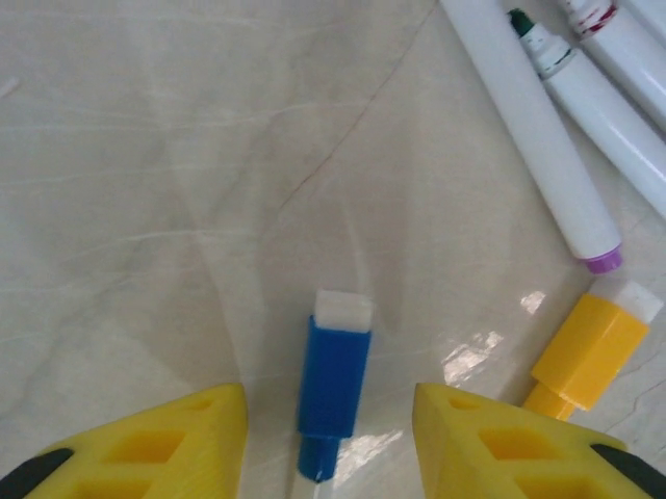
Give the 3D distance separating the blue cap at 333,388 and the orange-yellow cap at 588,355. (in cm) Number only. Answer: 5.9
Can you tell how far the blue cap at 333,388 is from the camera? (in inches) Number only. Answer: 3.4
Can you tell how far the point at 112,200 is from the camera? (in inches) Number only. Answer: 3.4
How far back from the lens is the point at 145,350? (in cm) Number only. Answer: 9.0
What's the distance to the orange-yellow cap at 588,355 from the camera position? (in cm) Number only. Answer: 9.2
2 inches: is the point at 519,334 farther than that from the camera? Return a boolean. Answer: true
